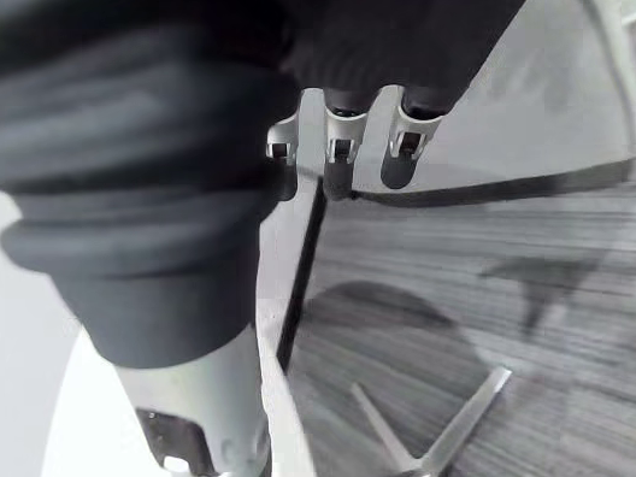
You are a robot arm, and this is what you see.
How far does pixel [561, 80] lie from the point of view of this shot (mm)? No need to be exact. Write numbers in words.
Three hundred seventeen millimetres.
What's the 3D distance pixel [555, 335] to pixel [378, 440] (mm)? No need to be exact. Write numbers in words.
Three hundred seventy-three millimetres.
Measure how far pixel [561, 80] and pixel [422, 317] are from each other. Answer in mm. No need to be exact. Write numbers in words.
Four hundred eighty-three millimetres.
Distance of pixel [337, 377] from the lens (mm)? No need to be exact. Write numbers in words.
Eight hundred eight millimetres.
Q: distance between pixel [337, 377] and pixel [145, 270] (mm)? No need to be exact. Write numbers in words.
Eight hundred nineteen millimetres.
